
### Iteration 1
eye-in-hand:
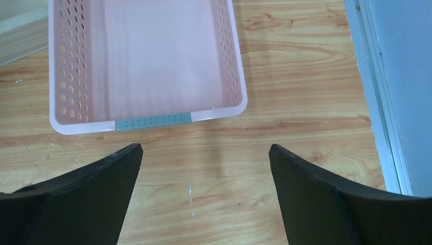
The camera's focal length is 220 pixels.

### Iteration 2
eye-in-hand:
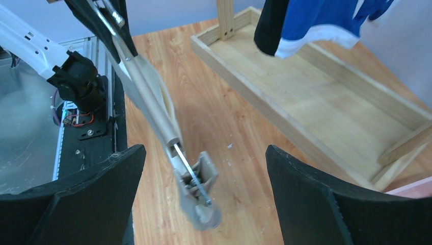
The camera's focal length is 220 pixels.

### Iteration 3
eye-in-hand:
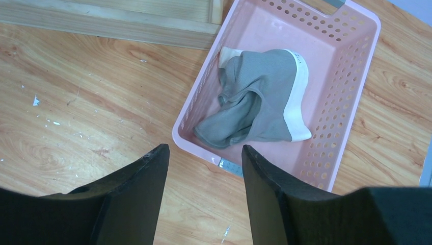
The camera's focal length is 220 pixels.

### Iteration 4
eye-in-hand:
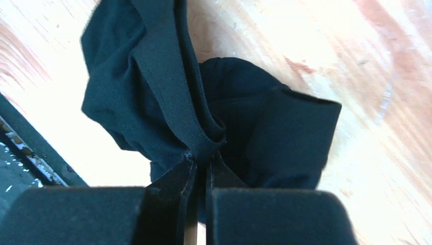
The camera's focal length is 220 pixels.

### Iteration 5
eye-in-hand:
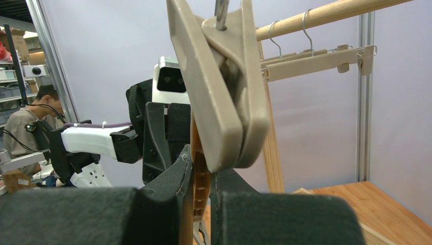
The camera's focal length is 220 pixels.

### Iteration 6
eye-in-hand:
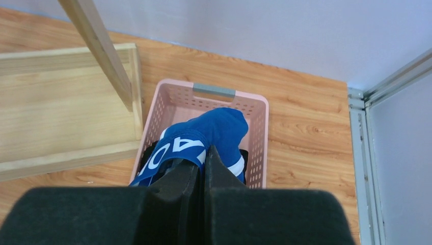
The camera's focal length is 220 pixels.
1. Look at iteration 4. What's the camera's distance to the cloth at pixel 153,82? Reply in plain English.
It's roughly 5.0 in from the lens.
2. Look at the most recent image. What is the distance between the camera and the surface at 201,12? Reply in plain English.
Maybe 17.5 in.
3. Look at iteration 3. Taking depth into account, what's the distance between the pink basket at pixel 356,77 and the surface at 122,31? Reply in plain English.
Approximately 13.6 in.
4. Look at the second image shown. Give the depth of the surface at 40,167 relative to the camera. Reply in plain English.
Roughly 19.0 in from the viewpoint.
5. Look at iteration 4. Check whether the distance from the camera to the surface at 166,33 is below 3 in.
no
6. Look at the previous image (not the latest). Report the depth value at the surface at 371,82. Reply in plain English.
The depth is 28.6 in.
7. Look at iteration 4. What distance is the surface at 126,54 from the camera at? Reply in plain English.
5.8 in.
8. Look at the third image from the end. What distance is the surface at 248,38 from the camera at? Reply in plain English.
I'd estimate 6.4 in.
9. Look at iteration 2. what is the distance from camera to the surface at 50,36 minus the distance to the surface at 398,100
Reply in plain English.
It's 8.8 in deeper.
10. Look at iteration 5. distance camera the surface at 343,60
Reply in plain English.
15.8 in or so.
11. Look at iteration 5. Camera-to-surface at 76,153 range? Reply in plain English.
It's about 20.4 in away.
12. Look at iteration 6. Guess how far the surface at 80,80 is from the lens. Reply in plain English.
18.4 in.
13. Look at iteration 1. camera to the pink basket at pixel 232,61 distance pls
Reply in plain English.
It's about 10.7 in away.
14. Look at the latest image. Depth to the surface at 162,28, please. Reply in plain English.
Looks like 19.8 in.
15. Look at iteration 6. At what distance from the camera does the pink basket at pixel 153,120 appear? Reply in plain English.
Looks like 15.5 in.
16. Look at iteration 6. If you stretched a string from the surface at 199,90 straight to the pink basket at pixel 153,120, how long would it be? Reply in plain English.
Roughly 3.9 in in a straight line.
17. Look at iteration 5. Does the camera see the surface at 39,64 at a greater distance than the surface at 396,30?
yes
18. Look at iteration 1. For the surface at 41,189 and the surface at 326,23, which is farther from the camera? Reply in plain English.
The surface at 326,23 is farther.
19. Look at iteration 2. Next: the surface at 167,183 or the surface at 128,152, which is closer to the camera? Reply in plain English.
The surface at 128,152 is closer.
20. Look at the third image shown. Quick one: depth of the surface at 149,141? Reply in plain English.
Somewhere near 12.7 in.
